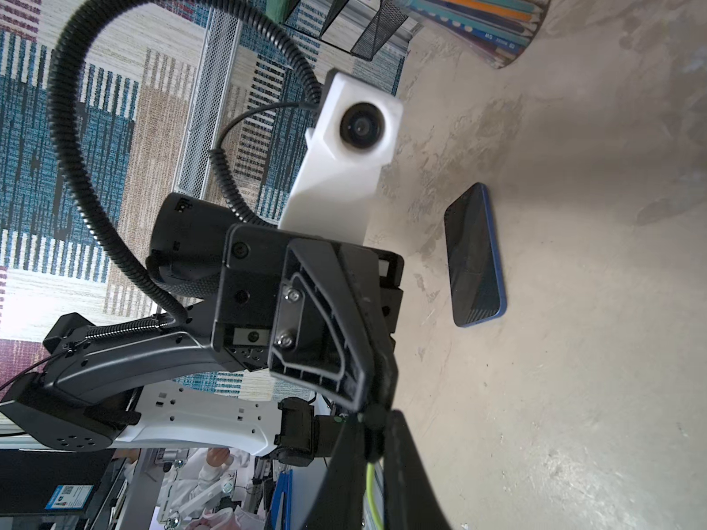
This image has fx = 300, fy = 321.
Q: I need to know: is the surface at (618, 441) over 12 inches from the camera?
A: No
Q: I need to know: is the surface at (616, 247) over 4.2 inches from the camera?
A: Yes
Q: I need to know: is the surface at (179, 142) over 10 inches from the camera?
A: Yes
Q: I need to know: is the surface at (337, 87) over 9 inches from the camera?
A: No
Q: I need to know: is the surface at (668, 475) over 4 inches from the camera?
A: Yes
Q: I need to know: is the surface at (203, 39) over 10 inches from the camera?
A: Yes
